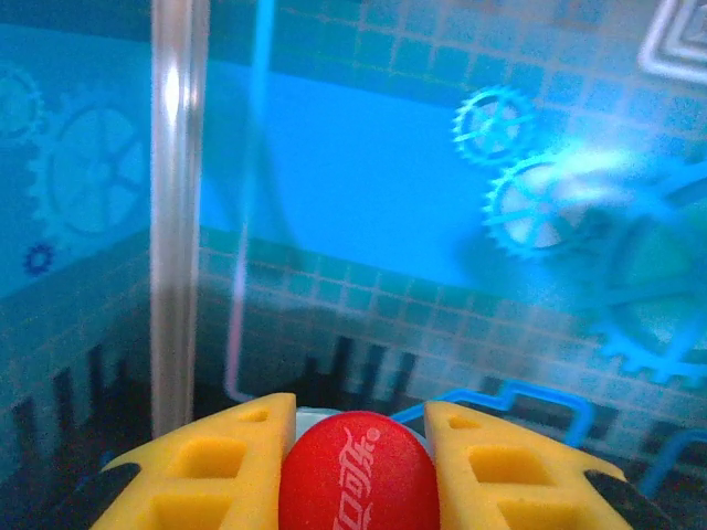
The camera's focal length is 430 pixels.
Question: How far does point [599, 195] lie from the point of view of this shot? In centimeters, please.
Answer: It's about 44.4cm away.

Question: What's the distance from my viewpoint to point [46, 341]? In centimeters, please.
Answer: I'd say 37.7cm.

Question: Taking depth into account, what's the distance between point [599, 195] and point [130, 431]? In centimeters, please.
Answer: It comes to 63.2cm.

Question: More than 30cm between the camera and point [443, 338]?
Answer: yep

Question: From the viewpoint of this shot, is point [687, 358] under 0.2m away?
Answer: nope

